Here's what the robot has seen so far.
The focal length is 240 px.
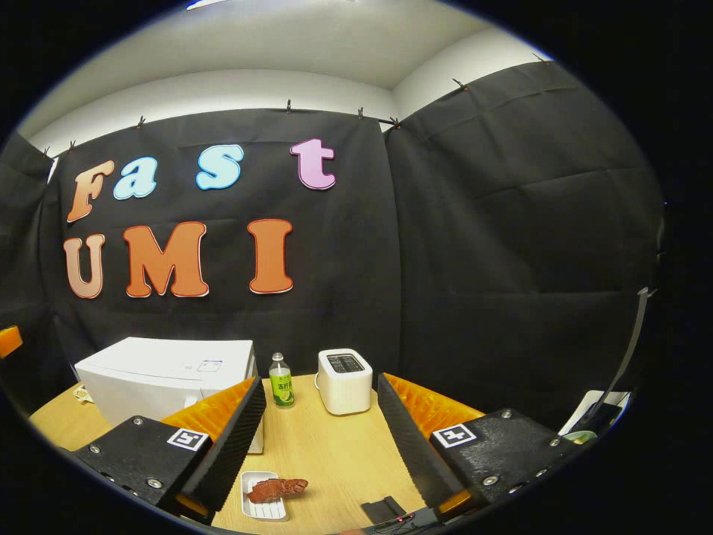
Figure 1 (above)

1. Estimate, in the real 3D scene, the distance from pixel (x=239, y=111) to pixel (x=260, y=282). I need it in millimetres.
939
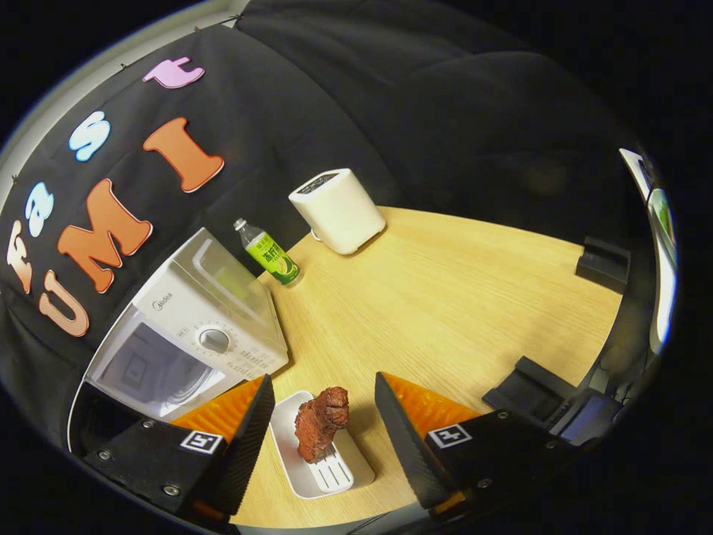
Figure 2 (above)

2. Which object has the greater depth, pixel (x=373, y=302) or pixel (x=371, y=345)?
pixel (x=373, y=302)
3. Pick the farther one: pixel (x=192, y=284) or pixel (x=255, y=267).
pixel (x=255, y=267)
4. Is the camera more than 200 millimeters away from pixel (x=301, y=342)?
Yes.
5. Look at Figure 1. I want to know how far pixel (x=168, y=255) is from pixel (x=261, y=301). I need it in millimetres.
423
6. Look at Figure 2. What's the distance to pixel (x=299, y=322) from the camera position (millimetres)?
442
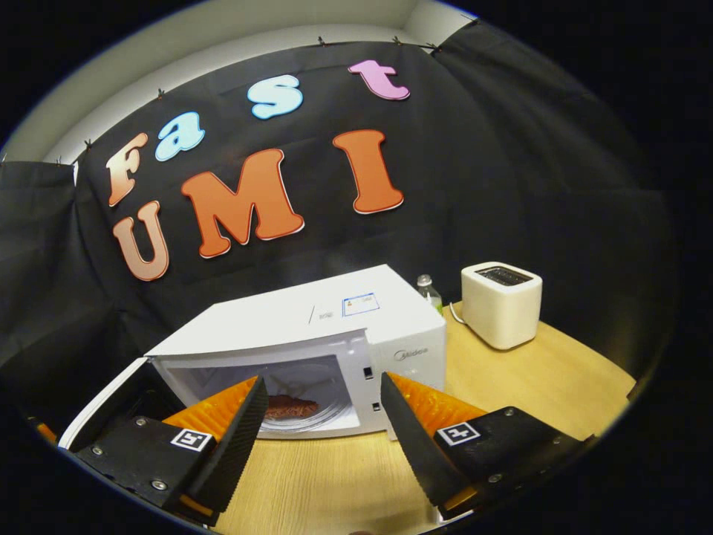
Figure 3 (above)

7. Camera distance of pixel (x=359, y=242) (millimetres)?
739
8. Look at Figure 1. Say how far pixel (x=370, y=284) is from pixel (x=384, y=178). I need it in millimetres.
577
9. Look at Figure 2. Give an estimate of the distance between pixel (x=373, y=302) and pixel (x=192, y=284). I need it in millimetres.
278
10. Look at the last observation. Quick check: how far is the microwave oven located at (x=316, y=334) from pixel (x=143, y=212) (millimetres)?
863
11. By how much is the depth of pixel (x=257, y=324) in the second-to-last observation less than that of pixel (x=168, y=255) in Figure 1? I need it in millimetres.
347
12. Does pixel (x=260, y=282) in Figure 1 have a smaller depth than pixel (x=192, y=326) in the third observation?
No.
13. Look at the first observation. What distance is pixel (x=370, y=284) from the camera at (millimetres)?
1030
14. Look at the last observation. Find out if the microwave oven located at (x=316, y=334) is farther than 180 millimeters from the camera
Yes.
